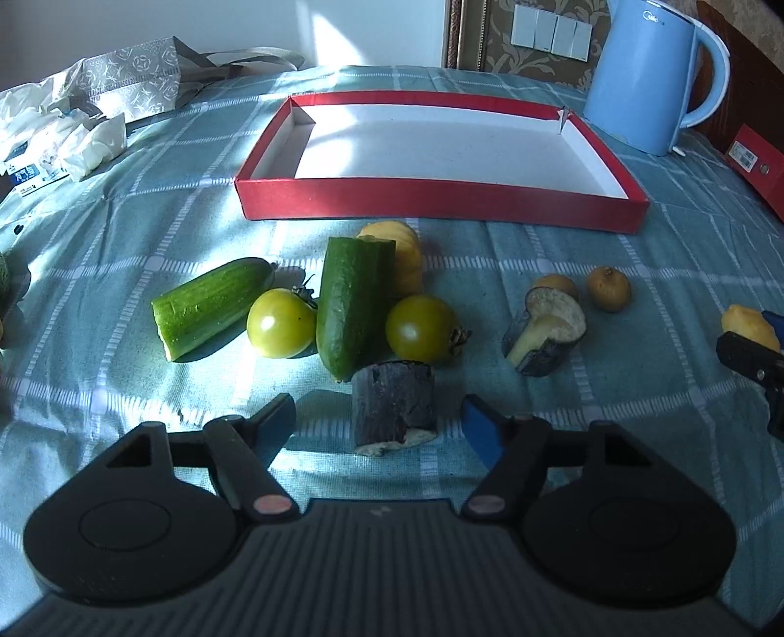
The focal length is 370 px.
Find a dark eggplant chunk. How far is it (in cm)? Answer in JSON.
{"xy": [395, 409], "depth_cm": 13.2}
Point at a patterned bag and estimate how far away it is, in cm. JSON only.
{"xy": [123, 84], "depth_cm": 36.4}
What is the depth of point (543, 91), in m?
0.470
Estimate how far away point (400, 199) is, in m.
0.233
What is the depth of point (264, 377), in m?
0.174
